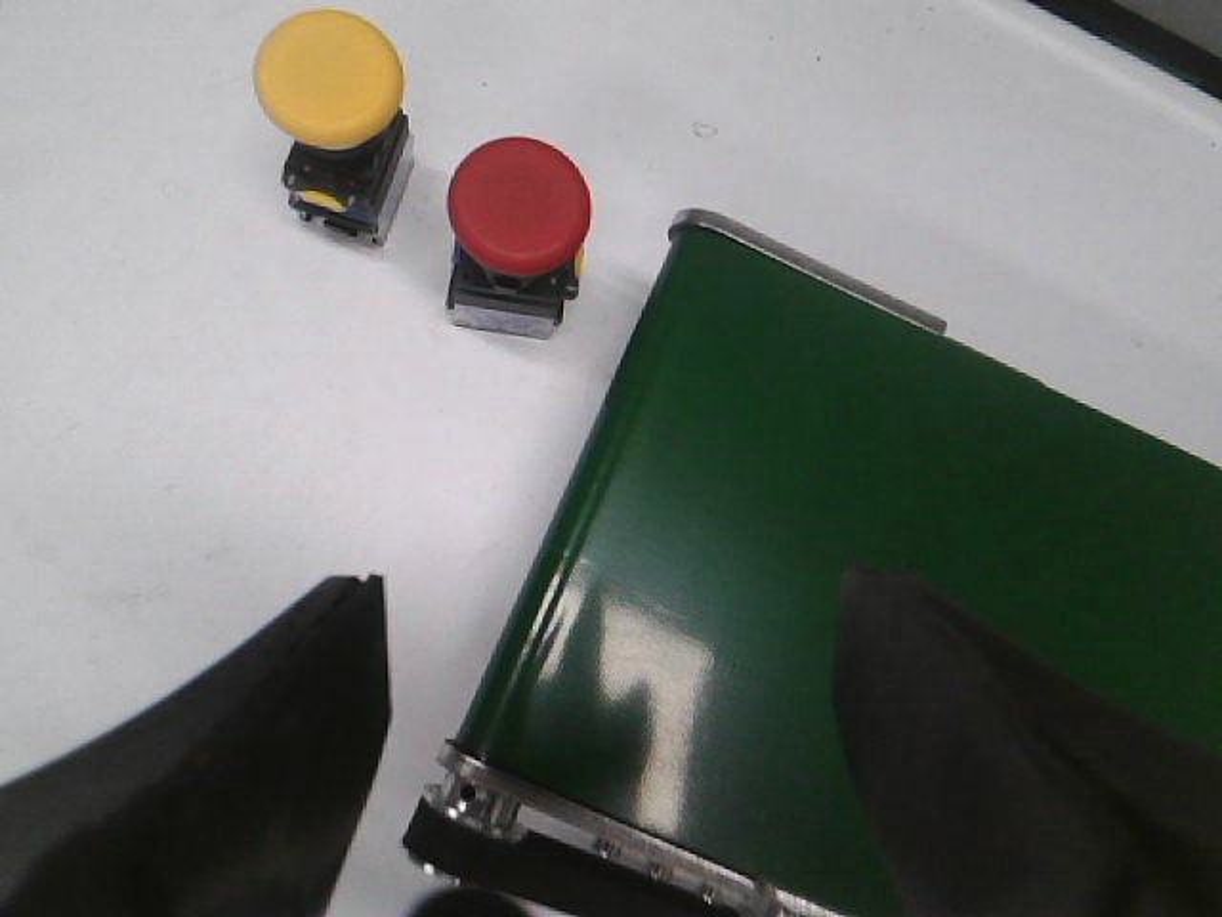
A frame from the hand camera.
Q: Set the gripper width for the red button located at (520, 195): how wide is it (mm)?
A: 37
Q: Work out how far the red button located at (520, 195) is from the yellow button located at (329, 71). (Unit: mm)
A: 59
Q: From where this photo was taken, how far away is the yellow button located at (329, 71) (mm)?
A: 249
